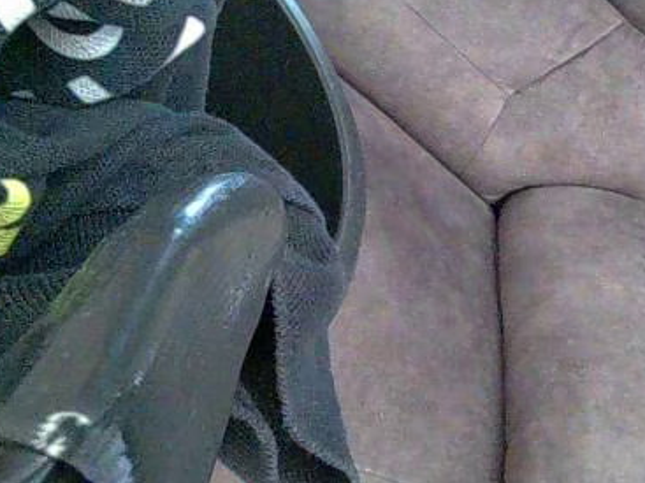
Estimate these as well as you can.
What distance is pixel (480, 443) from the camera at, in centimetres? 68.9 cm
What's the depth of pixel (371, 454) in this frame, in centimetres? 63.8 cm
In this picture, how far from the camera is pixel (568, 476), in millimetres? 634 mm
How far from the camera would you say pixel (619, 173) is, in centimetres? 96.7 cm
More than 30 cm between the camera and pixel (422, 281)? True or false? True
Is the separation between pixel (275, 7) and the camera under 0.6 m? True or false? True
